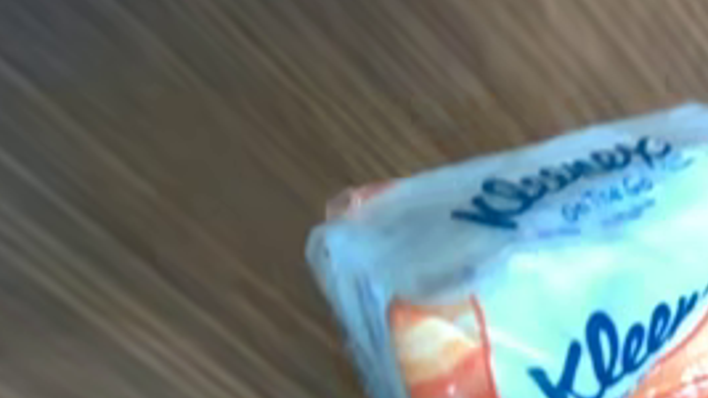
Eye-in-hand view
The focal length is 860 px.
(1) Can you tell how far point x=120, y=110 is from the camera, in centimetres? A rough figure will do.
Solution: 12 centimetres.
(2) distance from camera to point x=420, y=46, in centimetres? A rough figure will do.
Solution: 12 centimetres.
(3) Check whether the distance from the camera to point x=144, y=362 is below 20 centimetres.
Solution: Yes.
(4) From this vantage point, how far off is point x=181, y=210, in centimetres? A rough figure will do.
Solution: 12 centimetres.
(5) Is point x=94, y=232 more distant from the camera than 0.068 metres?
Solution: Yes.
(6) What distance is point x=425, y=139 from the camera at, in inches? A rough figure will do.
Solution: 5 inches.
